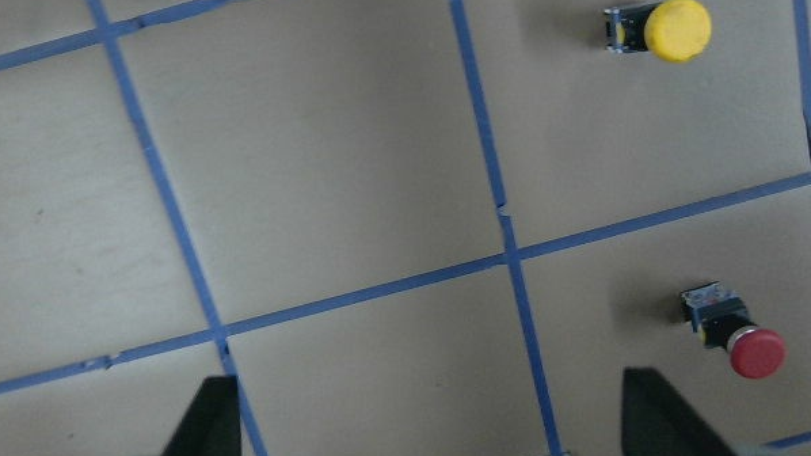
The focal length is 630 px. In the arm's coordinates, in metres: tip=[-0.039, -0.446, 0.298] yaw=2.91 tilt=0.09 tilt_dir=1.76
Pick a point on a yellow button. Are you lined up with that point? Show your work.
Yellow button: pixel (680, 22)
Where the gripper would land: (380, 156)
Error right in the picture ≈ 0.175 m
Error up in the picture ≈ 0.091 m
Picture right, in the arm's axes = (cos(yaw), sin(yaw)) = (cos(2.91), sin(2.91)) = (-0.973, 0.230)
Picture up, in the arm's axes = (-sin(yaw), cos(yaw)) = (-0.230, -0.973)
Move = error right × picture right + error up × picture up = 0.175 × (-0.973, 0.230) + 0.091 × (-0.230, -0.973) = (-0.191, -0.048) m
Goal = tip + move = (-0.039, -0.446) + (-0.191, -0.048) = (-0.230, -0.494) m
Distance to move = √((-0.191)² + (-0.048)²) = 0.197 m
Lined up (within 0.02 m)? 0.197 ≥ 0.02, so no
